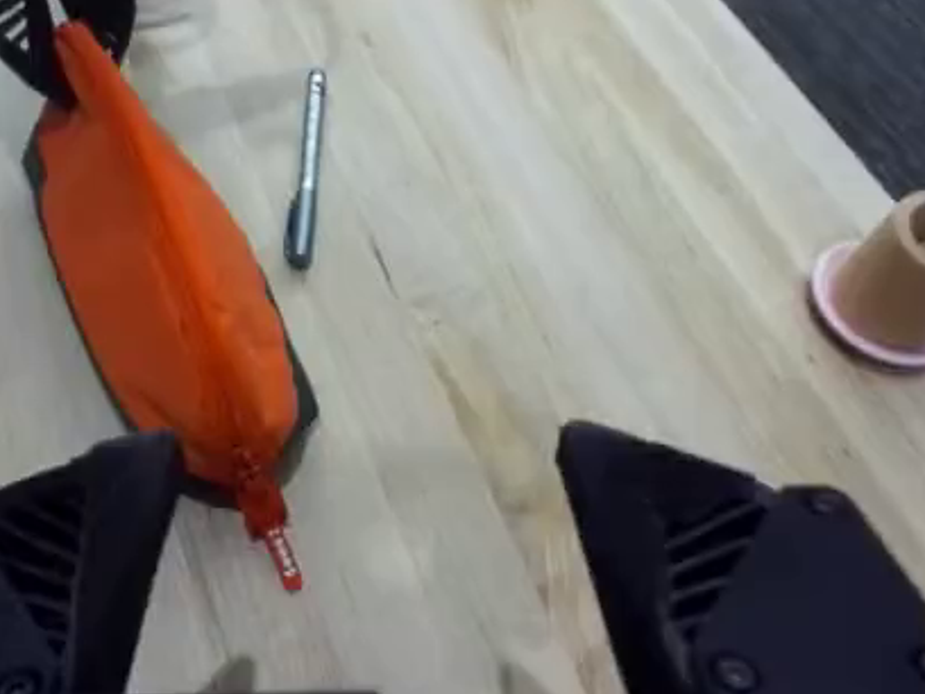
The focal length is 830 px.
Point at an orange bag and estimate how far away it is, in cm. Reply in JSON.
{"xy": [177, 316], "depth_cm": 30.6}
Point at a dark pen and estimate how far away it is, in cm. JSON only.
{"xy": [302, 205], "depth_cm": 43.7}
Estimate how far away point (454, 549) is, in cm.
35.8
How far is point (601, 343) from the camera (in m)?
0.420
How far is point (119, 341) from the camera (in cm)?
33.6
